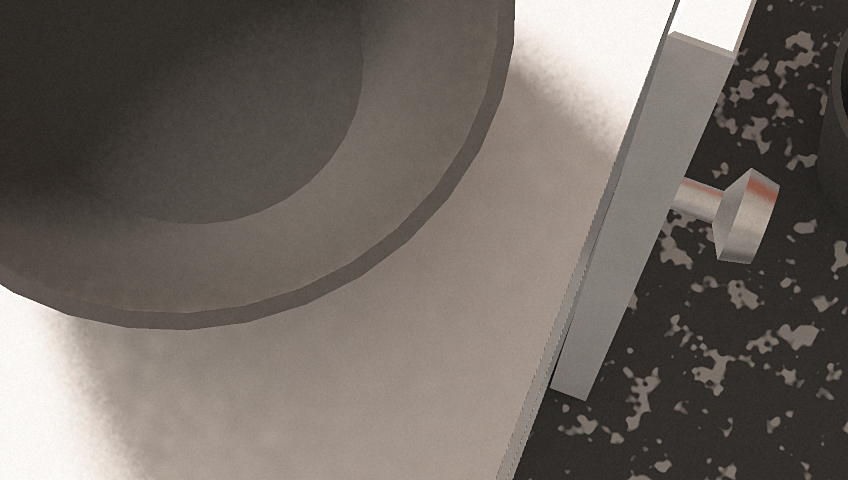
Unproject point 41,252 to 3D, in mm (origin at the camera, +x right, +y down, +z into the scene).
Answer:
(-69, 2, 380)

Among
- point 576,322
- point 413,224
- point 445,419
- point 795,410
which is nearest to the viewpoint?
point 413,224

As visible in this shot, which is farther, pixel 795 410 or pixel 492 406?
pixel 795 410

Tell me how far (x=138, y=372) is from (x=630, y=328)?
0.410 m

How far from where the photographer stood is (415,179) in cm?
38.2

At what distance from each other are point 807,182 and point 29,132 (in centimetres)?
45.5

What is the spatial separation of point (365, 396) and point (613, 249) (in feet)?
0.620

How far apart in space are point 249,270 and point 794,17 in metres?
0.473

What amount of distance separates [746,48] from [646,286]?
0.336 ft

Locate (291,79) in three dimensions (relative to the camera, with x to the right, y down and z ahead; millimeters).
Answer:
(-25, -31, 406)

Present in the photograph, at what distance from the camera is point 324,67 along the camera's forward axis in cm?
40.6

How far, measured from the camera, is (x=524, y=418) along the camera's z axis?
57.8 cm

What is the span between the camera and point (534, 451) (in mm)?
772

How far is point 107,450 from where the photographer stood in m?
0.391

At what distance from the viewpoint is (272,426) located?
393 millimetres

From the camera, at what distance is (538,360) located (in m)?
0.396

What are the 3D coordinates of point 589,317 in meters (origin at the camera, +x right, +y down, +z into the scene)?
(0.051, 0.024, 0.652)

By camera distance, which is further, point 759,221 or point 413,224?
point 759,221

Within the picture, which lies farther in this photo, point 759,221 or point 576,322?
point 576,322

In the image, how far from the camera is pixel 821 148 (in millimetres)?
773

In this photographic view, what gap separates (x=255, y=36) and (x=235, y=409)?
2.84 inches

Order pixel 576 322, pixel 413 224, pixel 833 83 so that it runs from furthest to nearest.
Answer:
1. pixel 833 83
2. pixel 576 322
3. pixel 413 224

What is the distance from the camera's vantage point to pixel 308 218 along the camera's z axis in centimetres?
39.4
